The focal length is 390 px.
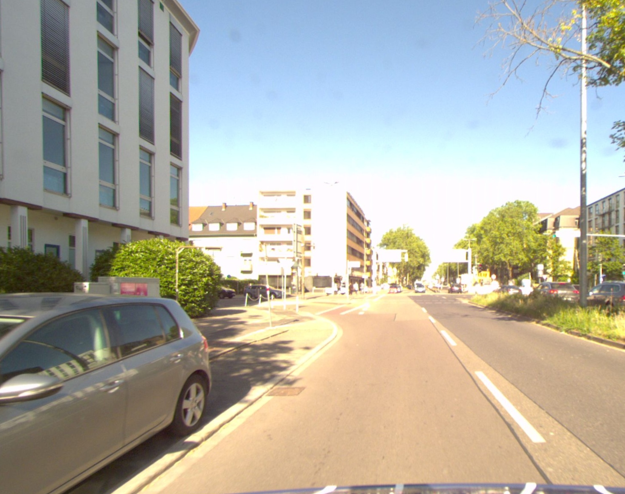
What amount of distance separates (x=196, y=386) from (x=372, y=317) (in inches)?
601

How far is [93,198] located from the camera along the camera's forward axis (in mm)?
17668

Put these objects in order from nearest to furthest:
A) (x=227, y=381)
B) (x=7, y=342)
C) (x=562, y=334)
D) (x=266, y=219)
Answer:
1. (x=7, y=342)
2. (x=227, y=381)
3. (x=562, y=334)
4. (x=266, y=219)

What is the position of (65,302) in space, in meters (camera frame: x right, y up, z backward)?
(-5.66, -1.41, -10.79)

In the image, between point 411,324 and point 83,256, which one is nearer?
point 411,324

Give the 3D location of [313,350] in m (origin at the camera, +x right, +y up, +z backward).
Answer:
(0.11, -2.71, -10.13)

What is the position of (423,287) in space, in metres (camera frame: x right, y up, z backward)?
(20.35, -7.25, -67.18)

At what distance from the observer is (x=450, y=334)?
38.1 feet

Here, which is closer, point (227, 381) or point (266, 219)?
point (227, 381)

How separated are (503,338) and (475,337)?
84cm

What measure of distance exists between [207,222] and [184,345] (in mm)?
74156

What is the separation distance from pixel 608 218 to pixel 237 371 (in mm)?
80279

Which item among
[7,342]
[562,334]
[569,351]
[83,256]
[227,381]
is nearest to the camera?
[7,342]

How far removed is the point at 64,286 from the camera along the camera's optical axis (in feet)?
35.7

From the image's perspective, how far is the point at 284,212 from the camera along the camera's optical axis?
2808 inches

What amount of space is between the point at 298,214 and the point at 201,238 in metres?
18.3

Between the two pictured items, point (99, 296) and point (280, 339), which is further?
point (280, 339)

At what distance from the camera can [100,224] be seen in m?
19.2

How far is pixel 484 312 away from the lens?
19.3 m

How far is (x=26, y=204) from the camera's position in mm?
14961

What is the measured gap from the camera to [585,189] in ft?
38.5

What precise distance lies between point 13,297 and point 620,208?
78.6 m

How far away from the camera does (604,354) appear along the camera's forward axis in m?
7.26
